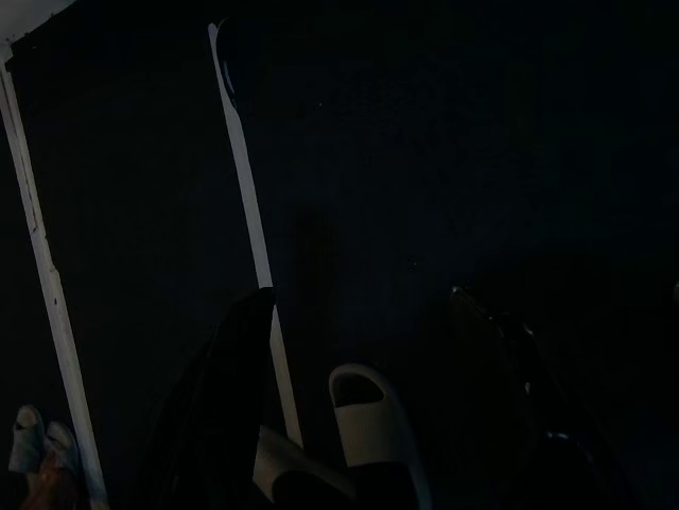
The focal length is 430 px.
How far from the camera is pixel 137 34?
57.5 centimetres

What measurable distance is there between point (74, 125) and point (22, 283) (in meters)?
0.293

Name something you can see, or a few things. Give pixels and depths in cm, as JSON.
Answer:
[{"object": "pale slipper", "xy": [371, 426], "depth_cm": 45.3}]

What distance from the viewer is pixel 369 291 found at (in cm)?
46.7

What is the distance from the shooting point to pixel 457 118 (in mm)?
413

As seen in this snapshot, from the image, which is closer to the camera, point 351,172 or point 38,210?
point 351,172

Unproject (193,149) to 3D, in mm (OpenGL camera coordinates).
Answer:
(-191, 134, -548)

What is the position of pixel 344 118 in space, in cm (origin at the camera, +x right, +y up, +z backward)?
(0.1, 14.4, -45.9)

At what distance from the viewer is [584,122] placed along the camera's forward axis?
14.58 inches

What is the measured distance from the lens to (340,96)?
45.8 centimetres

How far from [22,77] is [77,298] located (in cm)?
36.7

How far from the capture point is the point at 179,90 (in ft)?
1.804

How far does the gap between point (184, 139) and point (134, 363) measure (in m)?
0.334

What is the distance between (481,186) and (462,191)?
1.8cm

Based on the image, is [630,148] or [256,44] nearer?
[630,148]

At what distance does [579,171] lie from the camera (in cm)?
37.5

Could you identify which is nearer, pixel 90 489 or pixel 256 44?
pixel 256 44

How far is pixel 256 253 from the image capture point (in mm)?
522
